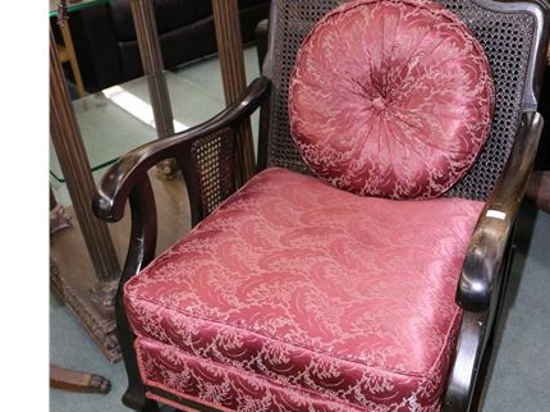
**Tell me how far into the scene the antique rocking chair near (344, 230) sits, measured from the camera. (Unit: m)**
~1.66 meters

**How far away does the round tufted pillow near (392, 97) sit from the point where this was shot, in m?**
~1.73 meters

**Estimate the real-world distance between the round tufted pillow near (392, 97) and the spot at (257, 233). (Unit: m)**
~0.36 meters

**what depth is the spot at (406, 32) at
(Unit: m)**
~1.69 meters

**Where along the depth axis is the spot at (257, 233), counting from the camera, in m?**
~1.67 meters

